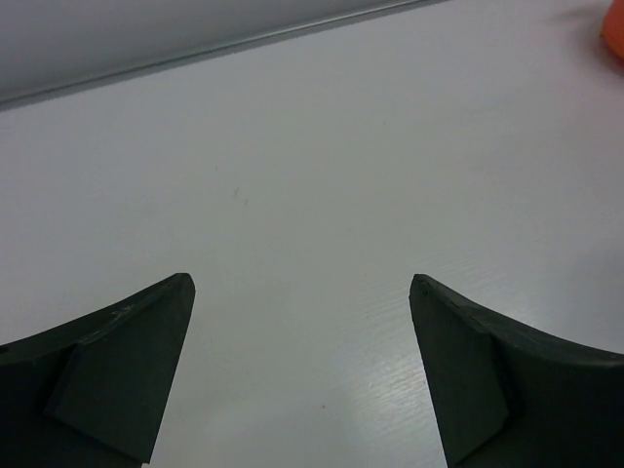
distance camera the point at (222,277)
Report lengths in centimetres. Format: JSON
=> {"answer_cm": 33.7}
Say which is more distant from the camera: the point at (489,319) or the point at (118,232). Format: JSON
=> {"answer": "point at (118,232)"}
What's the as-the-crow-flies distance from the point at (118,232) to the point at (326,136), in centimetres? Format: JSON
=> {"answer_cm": 23.1}
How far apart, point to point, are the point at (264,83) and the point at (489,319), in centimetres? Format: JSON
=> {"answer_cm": 42.8}
